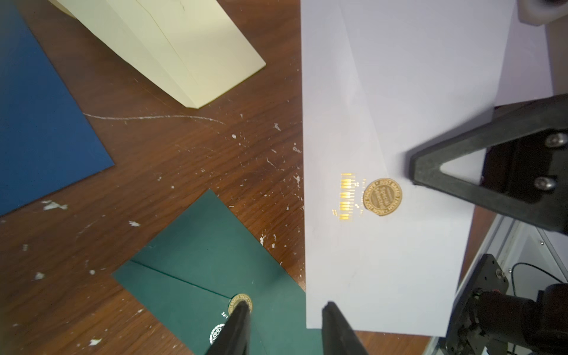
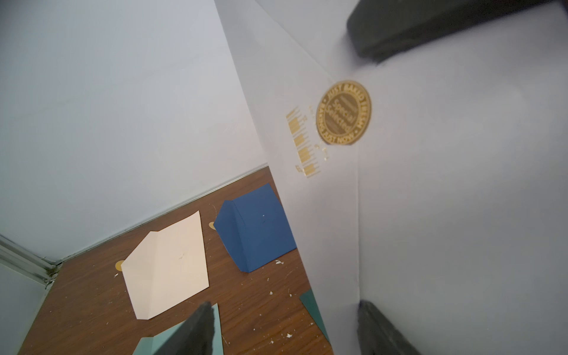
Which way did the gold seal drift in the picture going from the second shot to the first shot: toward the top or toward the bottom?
Toward the bottom.
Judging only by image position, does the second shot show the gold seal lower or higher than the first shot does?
Higher.
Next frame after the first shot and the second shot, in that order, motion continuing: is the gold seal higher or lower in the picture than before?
Higher.
